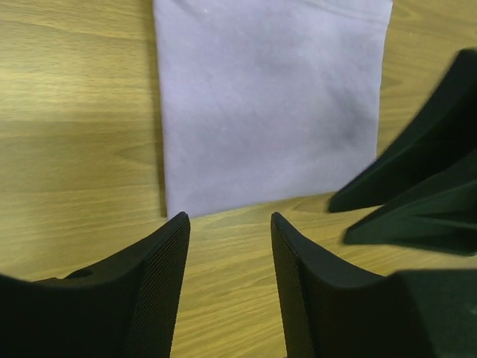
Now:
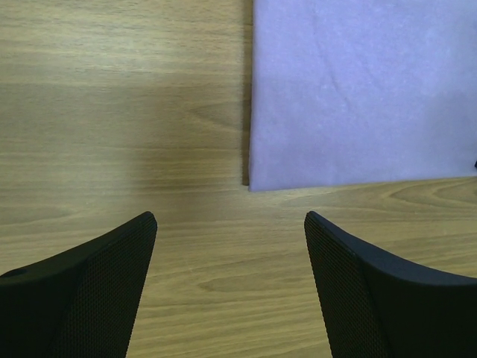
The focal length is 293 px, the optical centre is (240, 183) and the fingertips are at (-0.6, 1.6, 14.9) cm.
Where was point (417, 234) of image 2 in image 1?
[318, 238]
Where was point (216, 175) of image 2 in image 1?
[142, 209]
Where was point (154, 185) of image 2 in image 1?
[83, 224]
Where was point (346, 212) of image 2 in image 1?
[260, 227]
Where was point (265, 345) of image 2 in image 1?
out of view
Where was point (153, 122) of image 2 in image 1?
[79, 166]
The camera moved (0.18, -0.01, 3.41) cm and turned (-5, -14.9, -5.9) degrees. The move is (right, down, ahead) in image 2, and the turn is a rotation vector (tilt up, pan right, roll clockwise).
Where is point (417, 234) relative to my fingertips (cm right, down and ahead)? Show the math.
In image 1: (318, 238)
Lens distortion: small, but the shift is too small to rely on once the turn is undone
Depth ≈ 26.5 cm
Right of the camera ≈ 16.2 cm
Down from the camera ≈ 4.7 cm
From the fingertips = (right, down, depth) - fingertips = (16.2, 4.7, 26.5) - (-0.6, 1.6, 14.9) = (16.8, 3.1, 11.6) cm
Would the fingertips close on that exact spot? no
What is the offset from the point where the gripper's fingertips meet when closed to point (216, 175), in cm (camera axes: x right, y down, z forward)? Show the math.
In image 1: (142, 209)
Lens distortion: small
Without the rotation = (142, 209) rotated by (5, 14.9, 5.9) degrees = (221, 177)
Shift in x = 221 - 216 = 5 px, too small to triangulate
Depth ≈ 20.6 cm
Right of the camera = (x - centre x) * depth / focal length = (216 - 240) * 20.6 / 293 = -1.7 cm
Down from the camera = (y - centre y) * depth / focal length = (175 - 183) * 20.6 / 293 = -0.6 cm
From the fingertips = (right, down, depth) - fingertips = (-1.7, -0.6, 20.6) - (-0.6, 1.6, 14.9) = (-1.1, -2.2, 5.7) cm
Would the fingertips close on that exact spot? no
